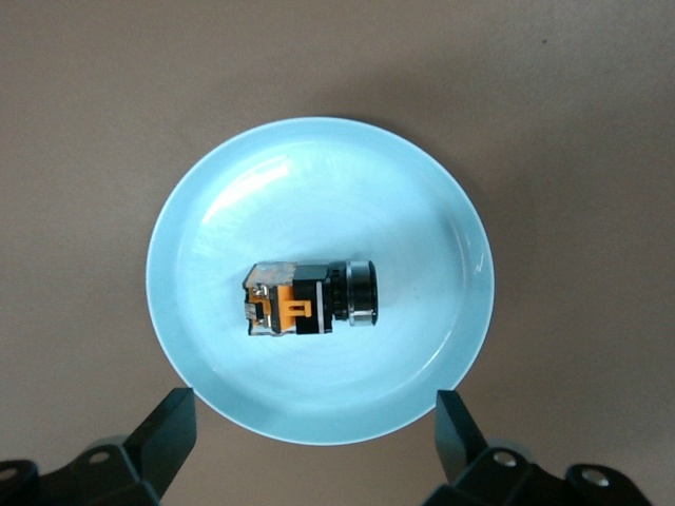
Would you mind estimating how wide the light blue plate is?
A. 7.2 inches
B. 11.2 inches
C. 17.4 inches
A.
